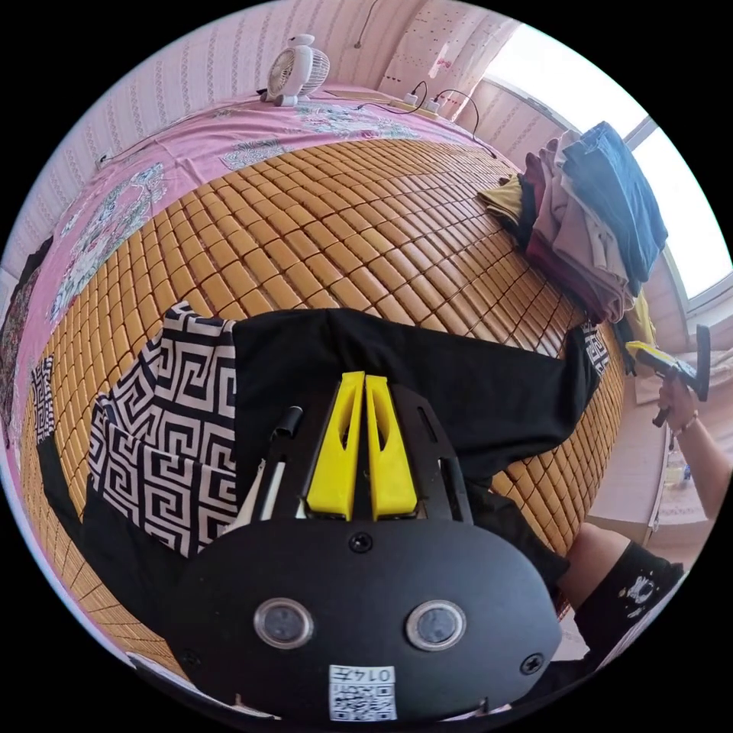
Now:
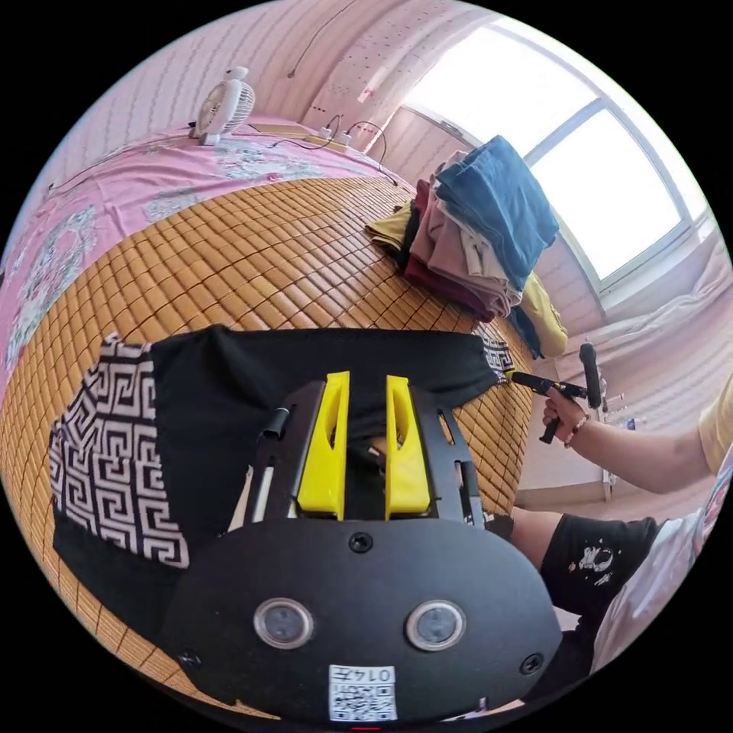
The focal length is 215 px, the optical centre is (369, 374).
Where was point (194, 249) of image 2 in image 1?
[288, 194]
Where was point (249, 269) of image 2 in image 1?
[358, 220]
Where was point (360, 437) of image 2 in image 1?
[480, 437]
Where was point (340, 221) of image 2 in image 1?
[449, 183]
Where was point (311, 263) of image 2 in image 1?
[428, 222]
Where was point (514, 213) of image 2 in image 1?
[634, 209]
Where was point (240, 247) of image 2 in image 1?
[345, 196]
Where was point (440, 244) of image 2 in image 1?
[565, 226]
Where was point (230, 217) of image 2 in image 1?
[328, 166]
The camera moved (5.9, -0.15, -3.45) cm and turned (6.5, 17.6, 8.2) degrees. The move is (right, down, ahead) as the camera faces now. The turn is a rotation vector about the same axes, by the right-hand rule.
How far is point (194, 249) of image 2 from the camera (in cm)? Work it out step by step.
In image 1: (288, 194)
Lens distortion: too large to triangulate
Depth by eye ≈ 20.5 cm
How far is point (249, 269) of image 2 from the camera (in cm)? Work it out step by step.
In image 1: (358, 220)
Lens distortion: too large to triangulate
Depth by eye ≈ 23.5 cm
